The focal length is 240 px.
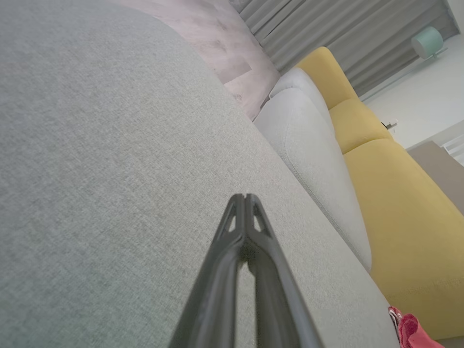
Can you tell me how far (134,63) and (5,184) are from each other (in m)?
0.176

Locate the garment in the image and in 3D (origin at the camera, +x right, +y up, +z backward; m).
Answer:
[411, 331], at (0.355, -0.312, -0.421)

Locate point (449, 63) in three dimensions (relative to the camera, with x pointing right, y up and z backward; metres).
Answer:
(2.224, 1.145, -2.258)

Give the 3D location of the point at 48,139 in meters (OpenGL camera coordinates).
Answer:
(-0.110, 0.020, -0.145)

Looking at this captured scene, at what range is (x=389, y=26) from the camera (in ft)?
9.367

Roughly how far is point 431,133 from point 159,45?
6.632 ft

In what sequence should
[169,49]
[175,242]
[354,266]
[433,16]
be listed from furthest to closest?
[433,16], [354,266], [169,49], [175,242]

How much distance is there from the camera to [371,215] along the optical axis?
1.001m

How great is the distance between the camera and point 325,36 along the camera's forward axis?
10.119ft

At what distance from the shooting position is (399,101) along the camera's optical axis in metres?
2.358

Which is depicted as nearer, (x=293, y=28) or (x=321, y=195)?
(x=321, y=195)

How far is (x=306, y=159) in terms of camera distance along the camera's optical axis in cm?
67.7

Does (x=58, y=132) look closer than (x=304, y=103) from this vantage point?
Yes

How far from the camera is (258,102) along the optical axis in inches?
73.08

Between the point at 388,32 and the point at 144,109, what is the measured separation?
3.787 metres

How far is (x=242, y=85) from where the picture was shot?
1.769 meters

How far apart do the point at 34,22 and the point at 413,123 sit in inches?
93.74

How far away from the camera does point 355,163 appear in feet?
4.721
